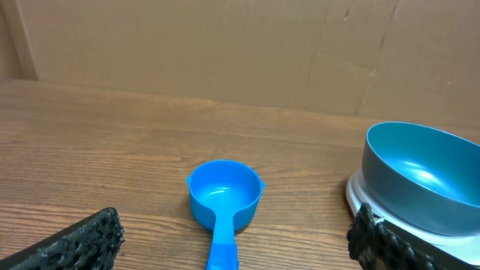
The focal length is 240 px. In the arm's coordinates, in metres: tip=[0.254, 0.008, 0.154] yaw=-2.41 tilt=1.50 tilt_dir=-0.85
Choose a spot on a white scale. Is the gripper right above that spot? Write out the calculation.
White scale: pixel (460, 247)
Where the gripper would land: below the picture
Gap right in the picture ~ 0.263 m
Gap up in the picture ~ 0.105 m
Picture right, in the arm's axes = (cos(yaw), sin(yaw)) = (cos(-2.41), sin(-2.41)) = (-0.744, -0.668)
Picture up, in the arm's axes = (-sin(yaw), cos(yaw)) = (0.668, -0.744)
Move = gap right * picture right + gap up * picture up = 0.263 * (-0.744, -0.668) + 0.105 * (0.668, -0.744) = (-0.126, -0.254) m
Goal = tip + move = (0.254, 0.008) + (-0.126, -0.254) = (0.128, -0.246) m
Distance to move = sqrt((-0.126)**2 + (-0.254)**2) = 0.284 m
Lined up (within 0.02 m)? 0.284 >= 0.02, so no
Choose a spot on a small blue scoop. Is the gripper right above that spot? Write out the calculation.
Small blue scoop: pixel (226, 184)
Where the gripper would land: below the picture
Gap right in the picture ~ -0.002 m
Gap up in the picture ~ 0.188 m
Picture right, in the arm's axes = (cos(yaw), sin(yaw)) = (cos(-2.41), sin(-2.41)) = (-0.744, -0.668)
Picture up, in the arm's axes = (-sin(yaw), cos(yaw)) = (0.668, -0.744)
Move = gap right * picture right + gap up * picture up = -0.002 * (-0.744, -0.668) + 0.188 * (0.668, -0.744) = (0.127, -0.139) m
Goal = tip + move = (0.254, 0.008) + (0.127, -0.139) = (0.381, -0.131) m
Distance to move = sqrt(0.127**2 + (-0.139)**2) = 0.188 m
Lined up (within 0.02 m)? 0.188 >= 0.02, so no
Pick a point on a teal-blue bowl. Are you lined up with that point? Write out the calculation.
Teal-blue bowl: pixel (421, 161)
Where the gripper would land: below the picture
Gap right in the picture ~ 0.280 m
Gap up in the picture ~ 0.224 m
Picture right, in the arm's axes = (cos(yaw), sin(yaw)) = (cos(-2.41), sin(-2.41)) = (-0.744, -0.668)
Picture up, in the arm's axes = (-sin(yaw), cos(yaw)) = (0.668, -0.744)
Move = gap right * picture right + gap up * picture up = 0.280 * (-0.744, -0.668) + 0.224 * (0.668, -0.744) = (-0.059, -0.354) m
Goal = tip + move = (0.254, 0.008) + (-0.059, -0.354) = (0.195, -0.346) m
Distance to move = sqrt((-0.059)**2 + (-0.354)**2) = 0.359 m
Lined up (within 0.02 m)? 0.359 >= 0.02, so no
